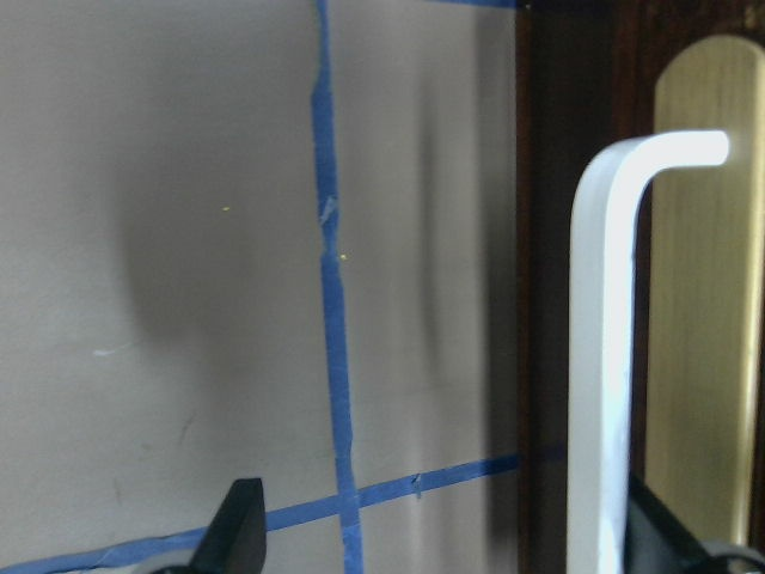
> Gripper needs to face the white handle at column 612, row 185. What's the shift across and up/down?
4.2 centimeters to the right / 8.5 centimeters up
